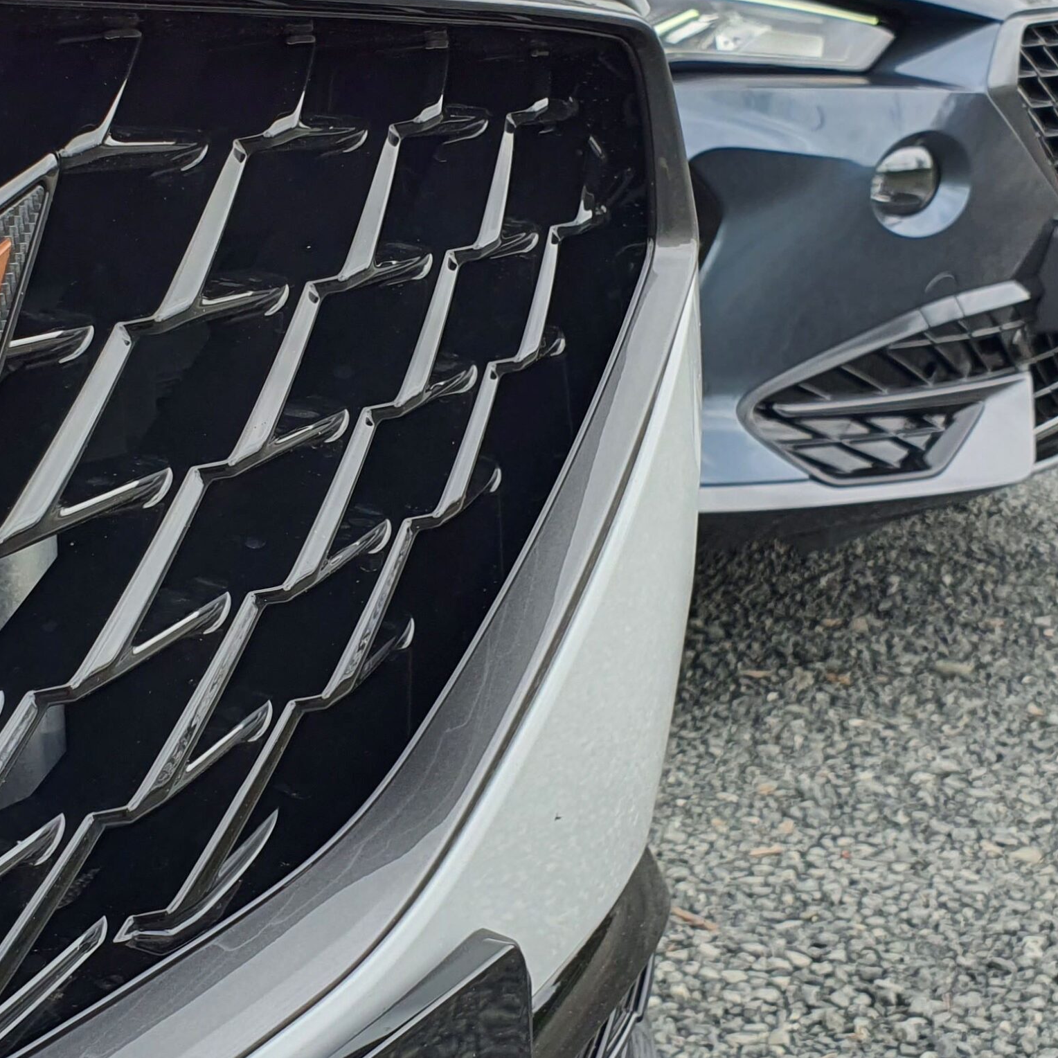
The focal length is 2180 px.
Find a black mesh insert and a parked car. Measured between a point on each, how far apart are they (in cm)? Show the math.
Black mesh insert: at (894, 400), depth ≈ 297.9 cm
Parked car: at (878, 176), depth ≈ 294.6 cm
Gap in the image plane ≈ 30.4 cm
Depth gap = 297.9 - 294.6 = 3.3 cm
Straight-line distance = √(gap in the image plane² + depth gap²) = √(30.4² + 3.3²) = 30.6 cm
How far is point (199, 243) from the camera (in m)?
1.20
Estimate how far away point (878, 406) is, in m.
2.97
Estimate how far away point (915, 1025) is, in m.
2.33
